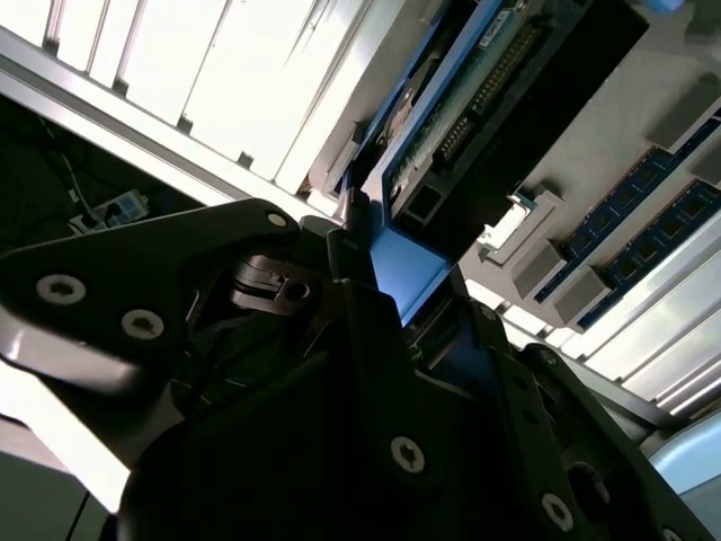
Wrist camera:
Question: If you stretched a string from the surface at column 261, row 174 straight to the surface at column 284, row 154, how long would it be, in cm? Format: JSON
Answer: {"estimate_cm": 1.9}

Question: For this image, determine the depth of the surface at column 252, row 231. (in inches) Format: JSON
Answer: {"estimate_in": 4.0}

